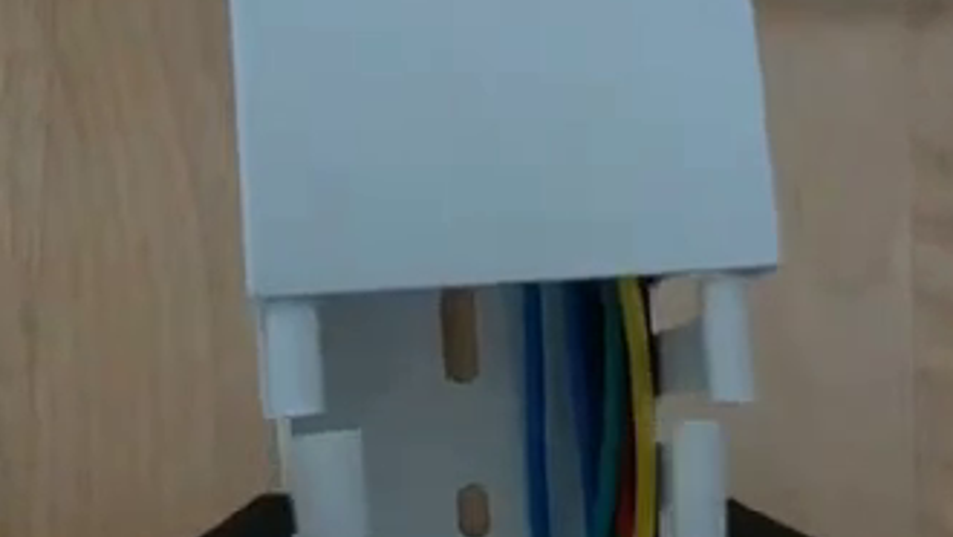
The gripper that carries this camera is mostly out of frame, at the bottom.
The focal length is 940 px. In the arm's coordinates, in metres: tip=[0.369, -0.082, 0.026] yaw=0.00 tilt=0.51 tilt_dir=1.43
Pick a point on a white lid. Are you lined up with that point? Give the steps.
White lid: at (492, 56)
Going straight down, the gripper lands at: (501, 533)
Offset right in the picture ≈ -0.005 m
Offset up in the picture ≈ 0.041 m
Picture right, in the arm's axes = (cos(yaw), sin(yaw)) = (cos(0.00), sin(0.00)) = (1.000, 0.000)
Picture up, in the arm's axes = (-sin(yaw), cos(yaw)) = (0.000, 1.000)
Move = offset right * picture right + offset up * picture up = -0.005 * (1.000, 0.000) + 0.041 * (0.000, 1.000) = (-0.005, 0.041) m
Goal = tip + move = (0.369, -0.082) + (-0.005, 0.041) = (0.364, -0.041) m
Length of the move = sqrt((-0.005)^2 + 0.041^2) = 0.041 m
Lined up (within 0.02 m)? 0.041 >= 0.02, so no
